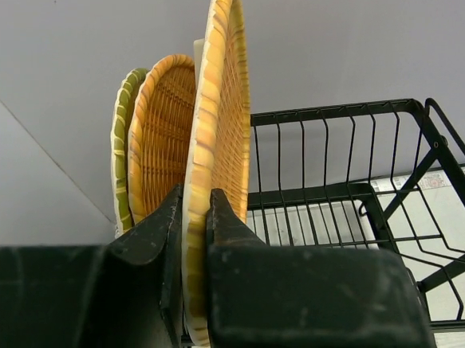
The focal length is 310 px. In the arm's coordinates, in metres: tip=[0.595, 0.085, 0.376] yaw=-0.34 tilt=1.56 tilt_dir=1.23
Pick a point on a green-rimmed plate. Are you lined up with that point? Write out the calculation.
Green-rimmed plate: pixel (122, 149)
Spot straight below the gripper: (200, 195)
Gap right in the image ≈ -0.039 m
Gap up in the image ≈ 0.023 m
Image right, in the arm's axes = (cos(yaw), sin(yaw)) = (cos(-0.34), sin(-0.34)) = (0.943, -0.333)
Image up, in the arm's axes = (-sin(yaw), cos(yaw)) = (0.333, 0.943)
Move = gap right × image right + gap up × image up = -0.039 × (0.943, -0.333) + 0.023 × (0.333, 0.943) = (-0.029, 0.035) m
Target = tip + move = (0.595, 0.085) + (-0.029, 0.035) = (0.566, 0.120) m
Length of the move = √((-0.029)² + 0.035²) = 0.045 m
Lined up (within 0.02 m)? 0.045 ≥ 0.02, so no
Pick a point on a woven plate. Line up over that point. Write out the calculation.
Woven plate: pixel (162, 141)
Spot straight below the gripper: (200, 195)
Gap right in the image ≈ -0.031 m
Gap up in the image ≈ 0.060 m
Image right, in the arm's axes = (cos(yaw), sin(yaw)) = (cos(-0.34), sin(-0.34)) = (0.943, -0.333)
Image up, in the arm's axes = (-sin(yaw), cos(yaw)) = (0.333, 0.943)
Move = gap right × image right + gap up × image up = -0.031 × (0.943, -0.333) + 0.060 × (0.333, 0.943) = (-0.009, 0.067) m
Target = tip + move = (0.595, 0.085) + (-0.009, 0.067) = (0.586, 0.152) m
Length of the move = √((-0.009)² + 0.067²) = 0.068 m
Lined up already (within 0.02 m)? 0.068 ≥ 0.02, so no
